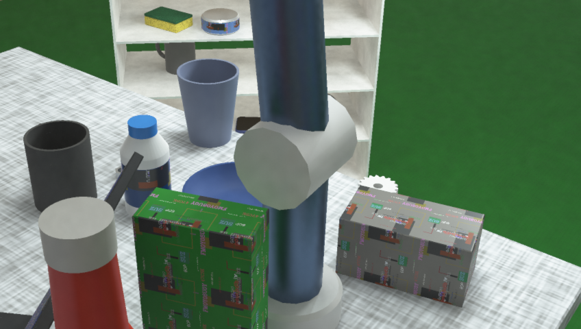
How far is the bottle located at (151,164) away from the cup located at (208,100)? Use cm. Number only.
15.4
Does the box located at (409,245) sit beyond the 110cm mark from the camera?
No
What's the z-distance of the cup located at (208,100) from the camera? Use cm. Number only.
91.4
